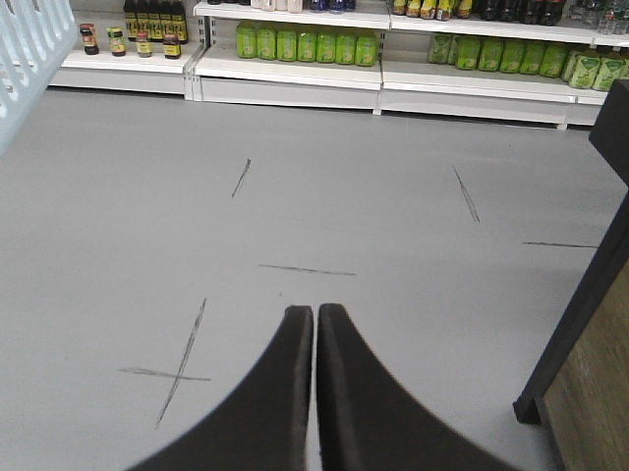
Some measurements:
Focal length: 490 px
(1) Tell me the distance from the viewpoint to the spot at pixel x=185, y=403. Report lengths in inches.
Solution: 43.7 inches
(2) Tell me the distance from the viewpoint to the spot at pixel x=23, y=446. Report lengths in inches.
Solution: 39.9 inches
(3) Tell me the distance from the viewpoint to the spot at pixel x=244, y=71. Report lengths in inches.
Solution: 93.7 inches
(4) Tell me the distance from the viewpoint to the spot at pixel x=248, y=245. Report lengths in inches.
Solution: 61.8 inches
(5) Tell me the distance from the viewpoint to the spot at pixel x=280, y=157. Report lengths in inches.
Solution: 80.4 inches
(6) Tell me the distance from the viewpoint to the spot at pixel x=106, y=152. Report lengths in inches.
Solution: 79.0 inches
